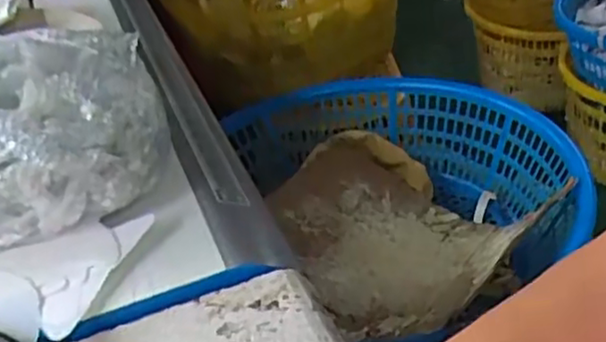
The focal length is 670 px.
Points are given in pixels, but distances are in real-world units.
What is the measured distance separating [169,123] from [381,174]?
0.474 m

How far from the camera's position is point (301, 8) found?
143.1cm

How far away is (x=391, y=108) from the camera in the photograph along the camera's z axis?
1.058 metres

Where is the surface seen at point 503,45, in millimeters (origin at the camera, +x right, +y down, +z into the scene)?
(574, -361, 1887)

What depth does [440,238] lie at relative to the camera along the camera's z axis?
34.88 inches

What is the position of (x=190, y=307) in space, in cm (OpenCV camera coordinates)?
(-6.7, 8.6, 44.2)

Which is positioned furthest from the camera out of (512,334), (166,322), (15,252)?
(15,252)

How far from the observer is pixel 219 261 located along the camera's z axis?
1.520 ft

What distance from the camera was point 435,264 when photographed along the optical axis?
83.4cm

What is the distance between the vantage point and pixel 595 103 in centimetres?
150.8

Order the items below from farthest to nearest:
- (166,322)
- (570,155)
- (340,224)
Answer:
(340,224)
(570,155)
(166,322)

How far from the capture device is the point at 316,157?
99.9cm

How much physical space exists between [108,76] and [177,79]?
0.188 m

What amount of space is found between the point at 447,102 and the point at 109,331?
702 mm

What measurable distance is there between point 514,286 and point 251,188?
0.411 meters

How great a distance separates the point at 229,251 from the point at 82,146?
0.370ft

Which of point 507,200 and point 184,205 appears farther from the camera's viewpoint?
point 507,200

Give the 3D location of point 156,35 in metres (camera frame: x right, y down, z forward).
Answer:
(-0.149, -0.143, 0.796)

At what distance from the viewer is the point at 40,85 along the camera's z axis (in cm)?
49.9

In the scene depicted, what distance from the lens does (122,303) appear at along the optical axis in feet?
1.449

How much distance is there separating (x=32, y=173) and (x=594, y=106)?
53.45 inches

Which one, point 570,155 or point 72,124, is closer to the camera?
point 72,124

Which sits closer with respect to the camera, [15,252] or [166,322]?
[166,322]
